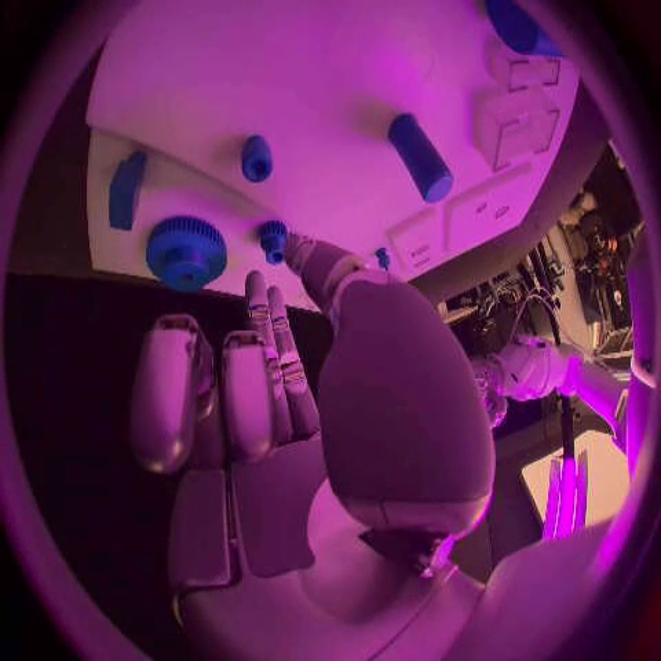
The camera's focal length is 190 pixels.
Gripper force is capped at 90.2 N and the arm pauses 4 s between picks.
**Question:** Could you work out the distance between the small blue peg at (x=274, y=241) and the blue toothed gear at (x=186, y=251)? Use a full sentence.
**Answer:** The vector from the small blue peg at (x=274, y=241) to the blue toothed gear at (x=186, y=251) has a length of 6.1 cm.

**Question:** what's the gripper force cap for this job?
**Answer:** 90.2 N

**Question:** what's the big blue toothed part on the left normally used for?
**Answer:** Transmitting rotation between parts

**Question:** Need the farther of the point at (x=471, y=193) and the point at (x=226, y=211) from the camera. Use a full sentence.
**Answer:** Between the point at (x=471, y=193) and the point at (x=226, y=211), the object deeper in the scene is the point at (x=471, y=193).

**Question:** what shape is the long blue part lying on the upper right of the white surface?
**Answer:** It's a plain cylinder, like a short rod.

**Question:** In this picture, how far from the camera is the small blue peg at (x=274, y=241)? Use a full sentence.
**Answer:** The z-distance from the camera to the small blue peg at (x=274, y=241) is 11.9 cm.

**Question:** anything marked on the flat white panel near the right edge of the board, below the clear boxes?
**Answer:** Yes, there are small dark markings on it.

